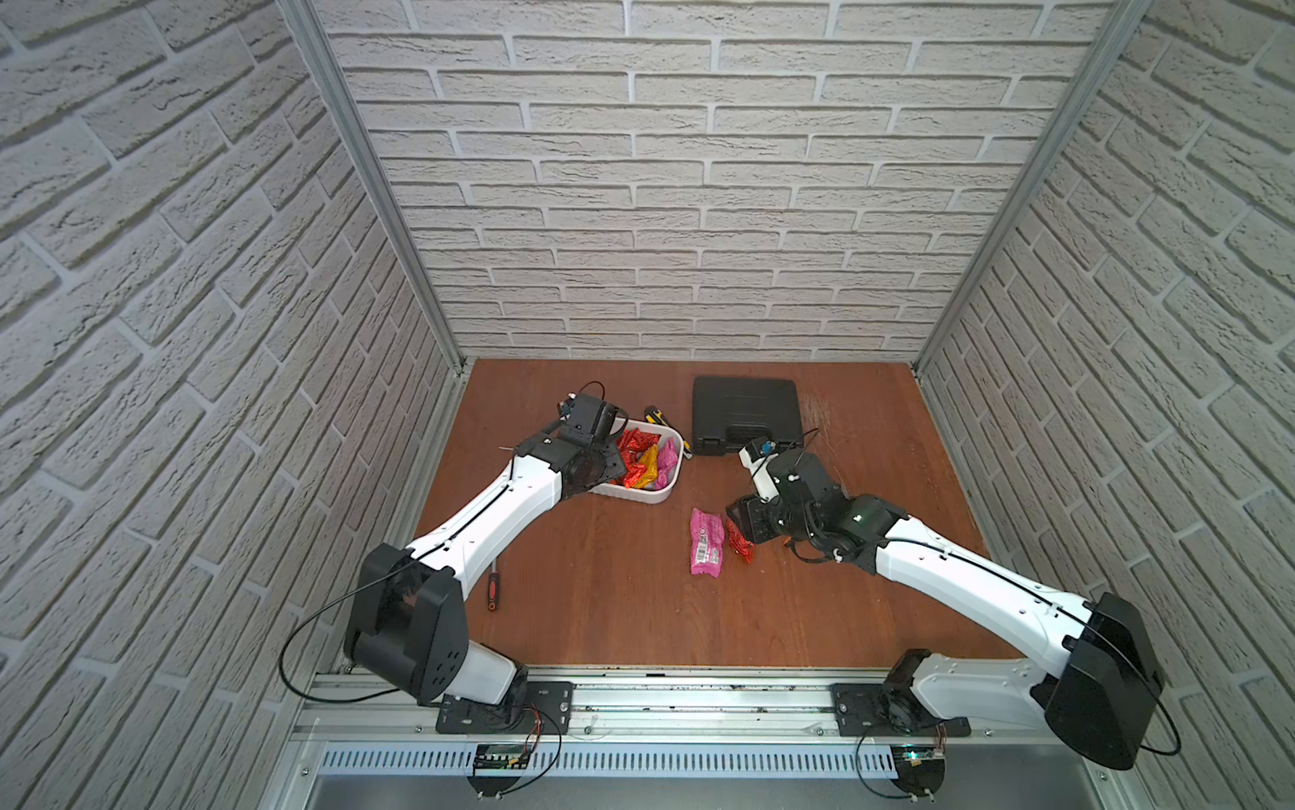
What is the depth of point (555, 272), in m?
1.07
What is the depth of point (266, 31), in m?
0.67
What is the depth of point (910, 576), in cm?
52.6
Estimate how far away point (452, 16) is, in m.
0.73
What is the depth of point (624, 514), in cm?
97.0
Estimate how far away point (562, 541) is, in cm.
93.3
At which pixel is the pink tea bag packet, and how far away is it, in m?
(707, 528), 0.912 m
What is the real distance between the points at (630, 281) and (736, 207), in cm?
27.9
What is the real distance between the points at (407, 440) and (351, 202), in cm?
47.0
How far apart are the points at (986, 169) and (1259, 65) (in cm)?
35.0
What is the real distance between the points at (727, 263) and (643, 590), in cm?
68.7
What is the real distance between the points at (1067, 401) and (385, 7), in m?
1.24
